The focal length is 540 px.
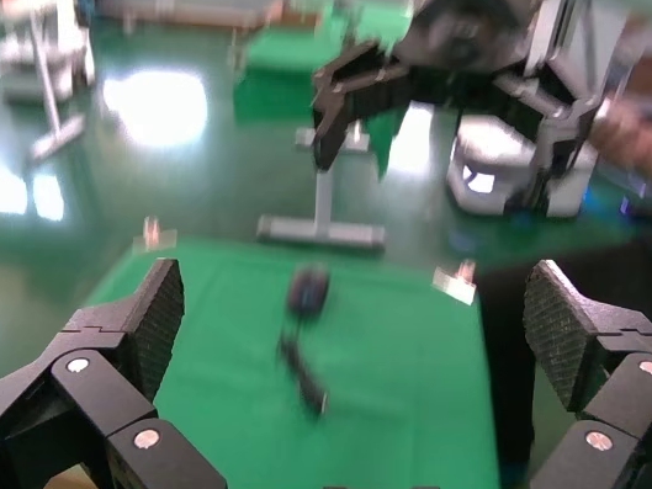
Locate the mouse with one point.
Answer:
[306, 291]

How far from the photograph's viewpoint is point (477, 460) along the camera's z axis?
616 mm

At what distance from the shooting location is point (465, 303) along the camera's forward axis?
836mm

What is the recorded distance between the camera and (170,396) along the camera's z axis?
0.65m

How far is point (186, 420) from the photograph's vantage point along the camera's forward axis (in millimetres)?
628

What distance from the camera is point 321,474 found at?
587mm

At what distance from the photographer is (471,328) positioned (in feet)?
2.59
